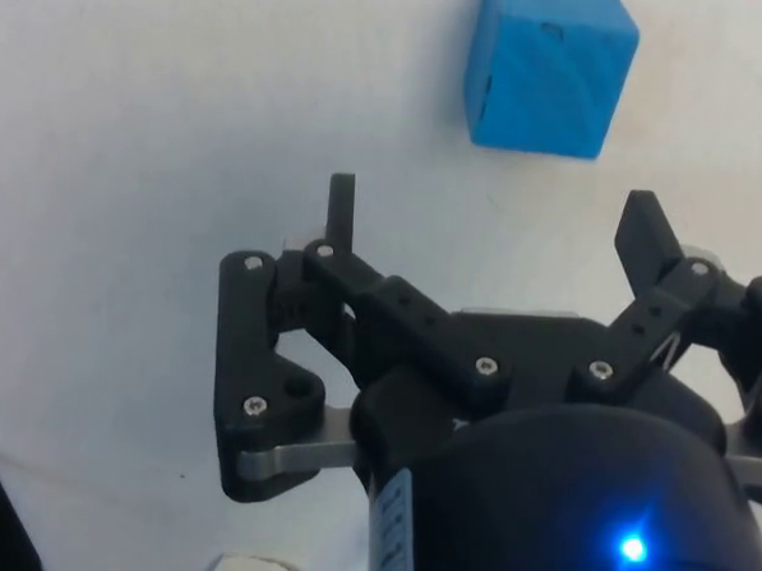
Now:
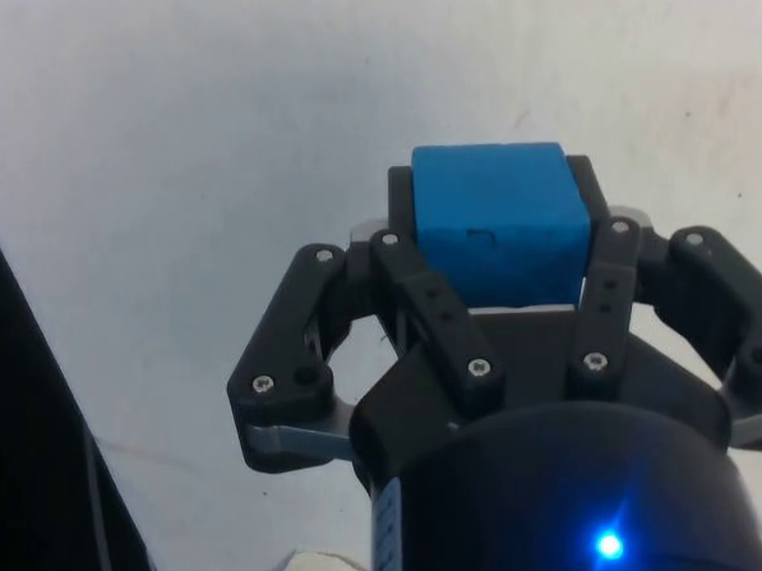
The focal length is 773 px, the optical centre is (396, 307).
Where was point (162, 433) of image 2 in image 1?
[46, 389]
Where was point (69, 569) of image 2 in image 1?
out of view
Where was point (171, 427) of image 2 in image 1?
[58, 379]
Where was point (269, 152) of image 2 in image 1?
out of view
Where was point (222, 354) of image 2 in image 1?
[120, 271]
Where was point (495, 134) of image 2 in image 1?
out of view
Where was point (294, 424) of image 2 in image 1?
moved
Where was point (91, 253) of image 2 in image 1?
out of view
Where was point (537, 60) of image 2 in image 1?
out of view
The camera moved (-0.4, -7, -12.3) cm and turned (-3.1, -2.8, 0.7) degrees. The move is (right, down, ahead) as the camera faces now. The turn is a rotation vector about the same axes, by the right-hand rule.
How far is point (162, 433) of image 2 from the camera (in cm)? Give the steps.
Same point in image 1: (46, 389)
Lens distortion: small
With the camera's turn undone = (46, 389) rotated by (3.1, 2.8, -0.7) degrees = (93, 350)
Shift in y = 350 - 433 = -83 px
Pixels from centre = 350 - 307 = 43 px
Depth = (focal length * move down - pixels from centre * move ahead) / shift = (773 * (-7) - 43 * (-12.3)) / (-83) = (-5411 - (-528.9)) / (-83) = -4882.1 / (-83) = 58.8 cm
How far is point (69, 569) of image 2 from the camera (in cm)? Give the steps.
Same point in image 1: out of view, so can't triangulate
Depth ~ 104.6 cm
